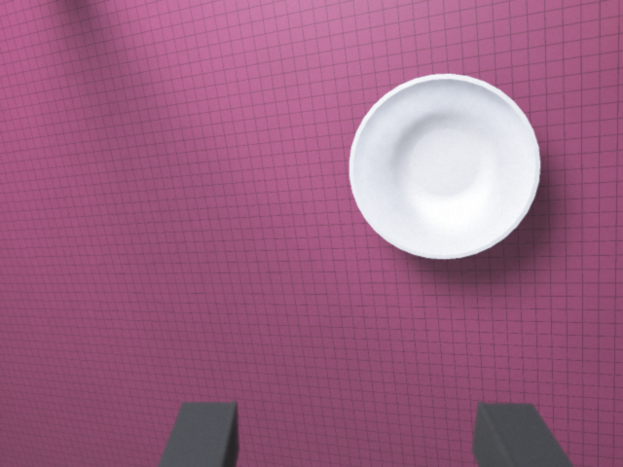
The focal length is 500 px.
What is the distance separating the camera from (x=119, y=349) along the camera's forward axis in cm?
59.4

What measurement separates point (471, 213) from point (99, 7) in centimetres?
38.8

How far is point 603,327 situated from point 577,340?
0.021m

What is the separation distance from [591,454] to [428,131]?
0.308m

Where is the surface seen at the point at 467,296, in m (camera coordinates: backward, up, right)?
(-0.429, -0.053, 0.133)

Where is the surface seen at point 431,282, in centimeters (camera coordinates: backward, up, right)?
(-43.6, -4.3, 10.4)

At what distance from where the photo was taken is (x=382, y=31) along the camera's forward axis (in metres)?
0.393

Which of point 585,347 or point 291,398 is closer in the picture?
point 585,347

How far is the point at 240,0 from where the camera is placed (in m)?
0.425

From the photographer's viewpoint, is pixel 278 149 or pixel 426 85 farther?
pixel 278 149

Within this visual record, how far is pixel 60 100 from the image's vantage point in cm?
52.1

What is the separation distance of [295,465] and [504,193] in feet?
1.210

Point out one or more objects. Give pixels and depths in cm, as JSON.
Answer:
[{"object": "bowl", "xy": [444, 166], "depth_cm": 40.1}]

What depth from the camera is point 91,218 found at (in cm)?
55.2

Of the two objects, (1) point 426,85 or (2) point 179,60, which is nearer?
(1) point 426,85

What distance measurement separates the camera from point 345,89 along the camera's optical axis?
41.5 cm

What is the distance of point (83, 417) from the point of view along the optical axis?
0.653 m

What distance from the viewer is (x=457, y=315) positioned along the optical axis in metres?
0.437
